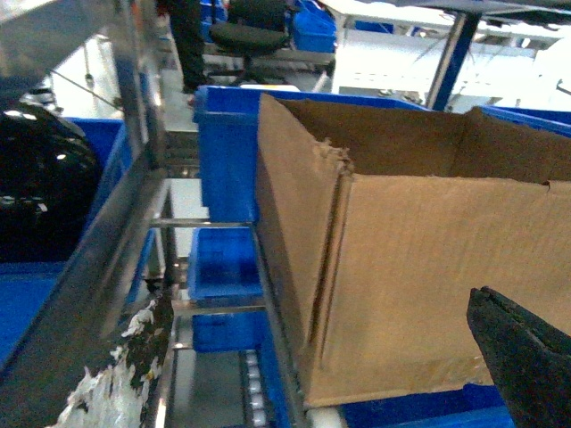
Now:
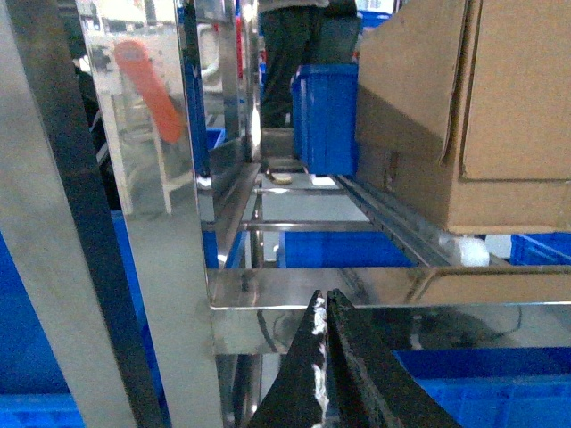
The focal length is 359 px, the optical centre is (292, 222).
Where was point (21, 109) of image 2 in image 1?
out of view
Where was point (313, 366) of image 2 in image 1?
on the gripper
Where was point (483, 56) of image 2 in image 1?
[331, 283]
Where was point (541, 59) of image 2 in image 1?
[390, 284]
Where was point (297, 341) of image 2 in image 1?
on the gripper
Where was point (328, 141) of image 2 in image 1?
[220, 191]
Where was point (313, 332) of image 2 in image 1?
on the gripper
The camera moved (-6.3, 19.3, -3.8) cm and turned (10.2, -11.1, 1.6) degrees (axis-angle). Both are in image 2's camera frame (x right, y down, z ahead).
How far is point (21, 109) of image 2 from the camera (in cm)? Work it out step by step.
Match in image 1: out of view, so can't triangulate
Depth by eye ≈ 15.0 cm
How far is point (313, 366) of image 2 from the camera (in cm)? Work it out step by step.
Match in image 1: it moves with the camera, so can't triangulate
Depth by eye ≈ 6.8 cm
